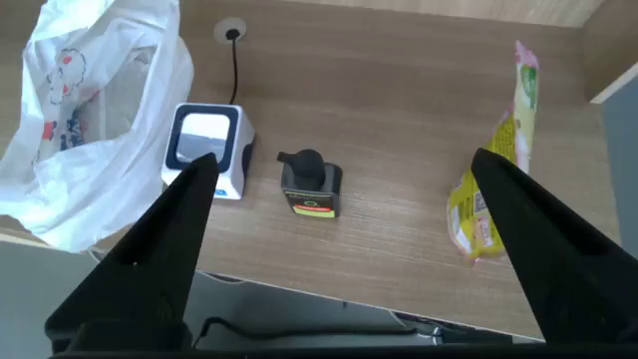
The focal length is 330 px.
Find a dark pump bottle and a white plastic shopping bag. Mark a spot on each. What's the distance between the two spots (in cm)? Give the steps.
Dark pump bottle: at (311, 184), depth: about 35.0 cm
White plastic shopping bag: at (85, 110), depth: about 51.2 cm
Gap across the image: about 38.1 cm
Depth gap = 51.2 - 35.0 = 16.2 cm
Distance = sqrt(gap across the image^2 + depth gap^2) = sqrt(38.1^2 + 16.2^2) = 41.4 cm
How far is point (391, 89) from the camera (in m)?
0.510
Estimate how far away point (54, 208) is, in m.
0.348
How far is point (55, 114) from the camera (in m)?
0.476
